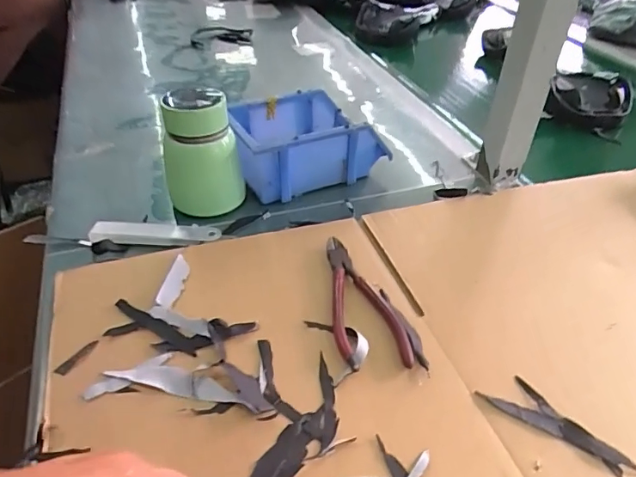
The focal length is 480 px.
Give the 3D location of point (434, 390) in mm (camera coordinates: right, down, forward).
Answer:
(88, 115, 355)

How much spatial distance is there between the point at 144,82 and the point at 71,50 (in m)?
0.276

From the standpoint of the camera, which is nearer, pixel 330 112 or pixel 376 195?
pixel 376 195

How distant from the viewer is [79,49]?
3.310ft

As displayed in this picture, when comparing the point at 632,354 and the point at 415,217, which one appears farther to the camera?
the point at 415,217

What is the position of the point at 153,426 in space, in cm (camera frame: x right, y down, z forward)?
(-11.4, 13.1, 33.3)

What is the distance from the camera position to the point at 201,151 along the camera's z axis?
0.510 m

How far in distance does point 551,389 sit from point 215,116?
38.5 cm

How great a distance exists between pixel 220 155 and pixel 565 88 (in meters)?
0.579

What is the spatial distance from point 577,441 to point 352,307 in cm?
20.0

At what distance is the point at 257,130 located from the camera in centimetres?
63.2

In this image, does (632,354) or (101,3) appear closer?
(632,354)

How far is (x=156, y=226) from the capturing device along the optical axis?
0.514 meters

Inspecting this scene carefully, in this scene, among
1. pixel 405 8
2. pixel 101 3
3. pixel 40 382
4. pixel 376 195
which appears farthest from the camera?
pixel 101 3

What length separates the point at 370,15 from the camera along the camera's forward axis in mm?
1068

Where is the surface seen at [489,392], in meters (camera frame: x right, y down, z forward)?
(0.130, 0.117, 0.354)

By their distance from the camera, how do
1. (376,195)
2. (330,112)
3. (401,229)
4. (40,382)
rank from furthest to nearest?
(330,112) > (376,195) > (401,229) > (40,382)

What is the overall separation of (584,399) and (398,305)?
0.163 meters

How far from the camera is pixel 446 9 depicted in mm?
1155

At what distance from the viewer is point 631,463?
31.0 centimetres

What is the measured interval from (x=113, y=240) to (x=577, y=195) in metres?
0.518

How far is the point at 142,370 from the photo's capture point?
364 millimetres

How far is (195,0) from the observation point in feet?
4.056
